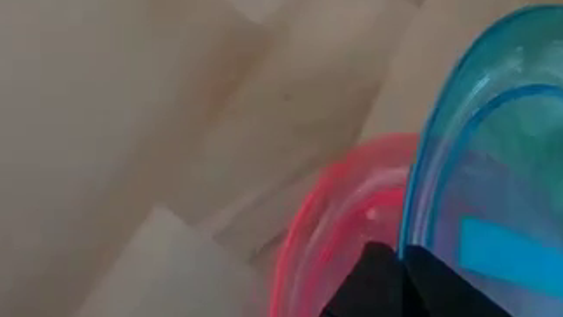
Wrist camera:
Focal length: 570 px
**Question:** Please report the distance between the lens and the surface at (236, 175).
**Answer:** 187 mm

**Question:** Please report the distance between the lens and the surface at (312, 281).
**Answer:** 185 mm

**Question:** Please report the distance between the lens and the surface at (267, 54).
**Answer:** 215 mm

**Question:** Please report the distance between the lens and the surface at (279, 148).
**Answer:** 200 mm

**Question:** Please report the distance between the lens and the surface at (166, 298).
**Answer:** 160 mm

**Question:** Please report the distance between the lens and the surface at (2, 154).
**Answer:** 155 mm

